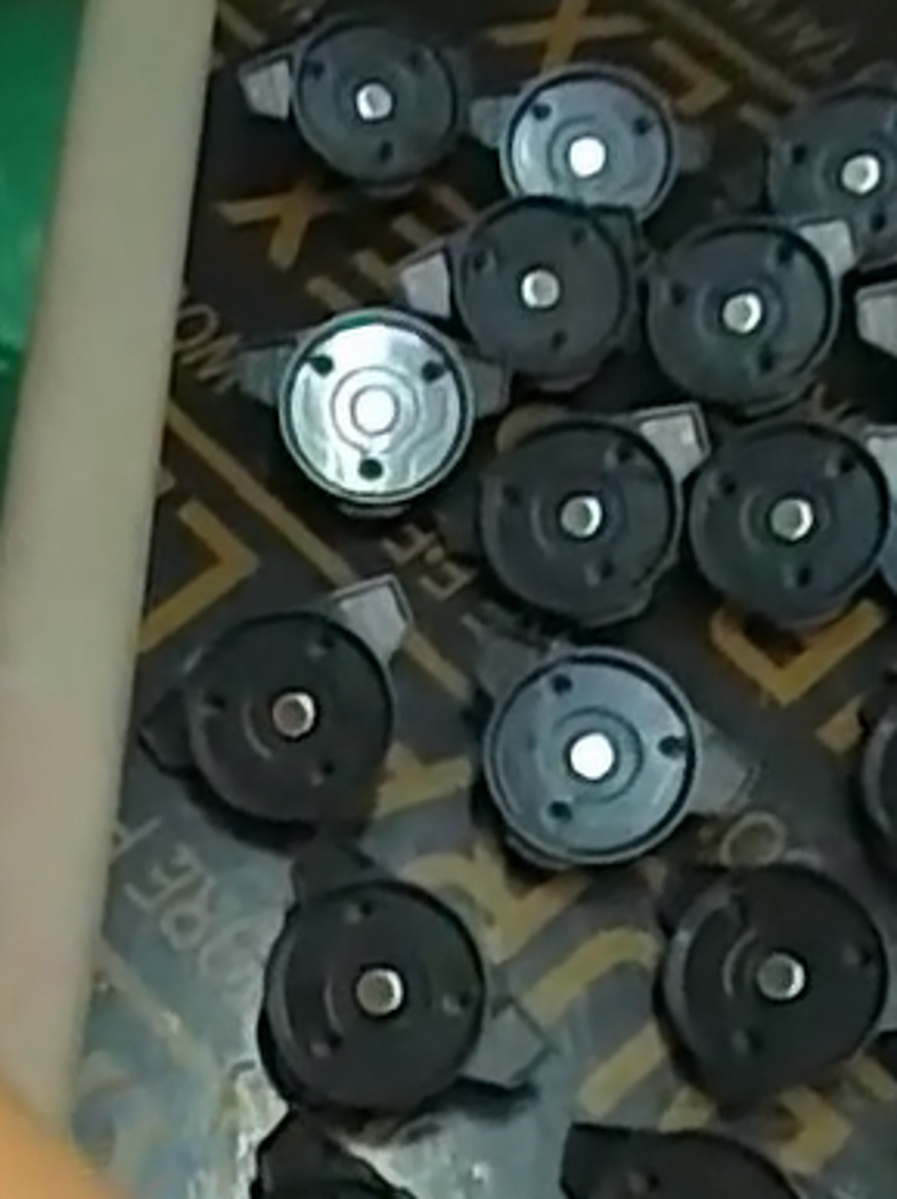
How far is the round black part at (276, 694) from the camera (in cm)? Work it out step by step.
Opposite edges: (145, 721), (393, 721)
Physical size ≈ 5.2 cm
Apparent size = 393 − 145 = 248 px
Focal length ≈ 1790 px
Depth = focal length × physical size / apparent size = 1790 × 5.2 / 248 = 37.5 cm
